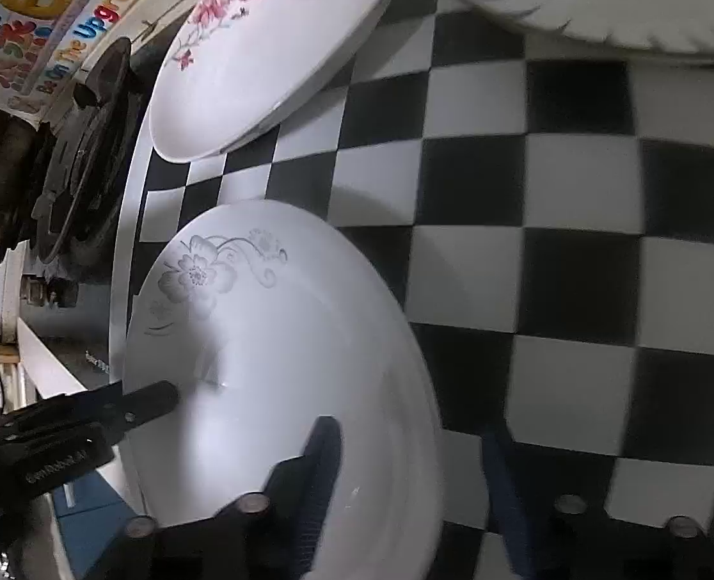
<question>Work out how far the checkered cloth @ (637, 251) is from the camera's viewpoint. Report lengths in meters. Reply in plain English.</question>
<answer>The depth of the checkered cloth @ (637, 251) is 0.091 m.</answer>
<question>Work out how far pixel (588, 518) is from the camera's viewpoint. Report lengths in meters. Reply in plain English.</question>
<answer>The depth of pixel (588, 518) is 0.061 m.</answer>
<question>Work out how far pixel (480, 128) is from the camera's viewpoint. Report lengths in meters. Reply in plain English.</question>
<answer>The depth of pixel (480, 128) is 0.121 m.</answer>
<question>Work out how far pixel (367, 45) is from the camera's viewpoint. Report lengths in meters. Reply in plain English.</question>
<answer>The depth of pixel (367, 45) is 0.151 m.</answer>
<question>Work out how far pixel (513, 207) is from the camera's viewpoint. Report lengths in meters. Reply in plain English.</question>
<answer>The depth of pixel (513, 207) is 0.113 m.</answer>
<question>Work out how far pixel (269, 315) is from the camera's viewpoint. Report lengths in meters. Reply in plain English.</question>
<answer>The depth of pixel (269, 315) is 0.162 m.</answer>
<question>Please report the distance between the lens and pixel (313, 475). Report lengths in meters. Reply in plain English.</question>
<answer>The z-distance from the camera to pixel (313, 475) is 0.085 m.</answer>
